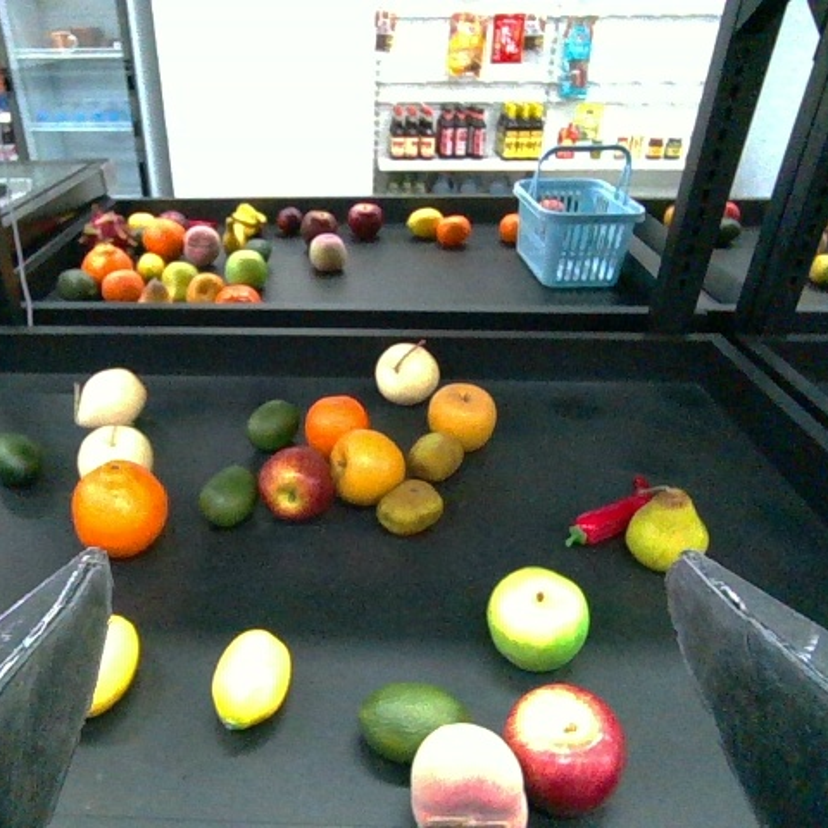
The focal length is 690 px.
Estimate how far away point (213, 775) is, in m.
0.511
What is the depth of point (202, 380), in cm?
103.4
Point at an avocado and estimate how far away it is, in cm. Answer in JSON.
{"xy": [409, 718], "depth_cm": 49.9}
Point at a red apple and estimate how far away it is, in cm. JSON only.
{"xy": [564, 744], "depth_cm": 45.7}
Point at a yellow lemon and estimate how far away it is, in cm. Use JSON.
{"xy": [254, 678], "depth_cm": 52.9}
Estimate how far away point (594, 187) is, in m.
1.508
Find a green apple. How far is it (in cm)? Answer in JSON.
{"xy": [539, 614], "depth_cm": 56.2}
